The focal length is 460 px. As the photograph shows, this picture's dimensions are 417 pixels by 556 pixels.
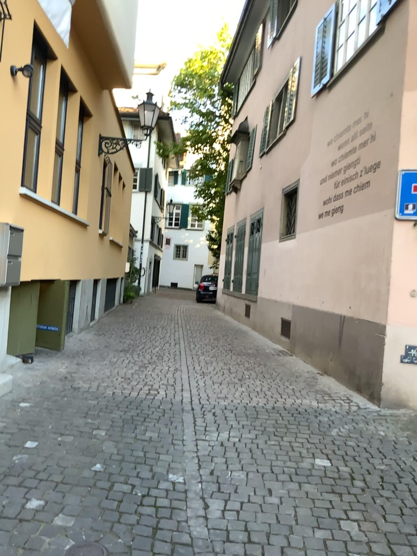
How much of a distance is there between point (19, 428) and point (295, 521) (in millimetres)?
2178

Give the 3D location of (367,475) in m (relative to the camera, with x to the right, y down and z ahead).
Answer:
(1.14, 1.45, 3.29)

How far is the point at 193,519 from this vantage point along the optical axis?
2.59 metres

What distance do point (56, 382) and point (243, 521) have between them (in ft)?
9.78

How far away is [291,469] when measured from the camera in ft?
10.9

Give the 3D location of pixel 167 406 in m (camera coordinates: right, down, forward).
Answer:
(-0.40, 1.31, 4.52)

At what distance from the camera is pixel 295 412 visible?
4.62 m

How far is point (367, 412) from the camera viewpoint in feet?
15.7

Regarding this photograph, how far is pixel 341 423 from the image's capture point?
14.5ft

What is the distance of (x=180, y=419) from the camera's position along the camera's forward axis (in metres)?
4.20

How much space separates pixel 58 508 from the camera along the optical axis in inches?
98.0

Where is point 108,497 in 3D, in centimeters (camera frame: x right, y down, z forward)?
(-58, 132, 270)

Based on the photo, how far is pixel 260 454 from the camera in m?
3.58

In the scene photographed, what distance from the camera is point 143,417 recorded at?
4156 millimetres
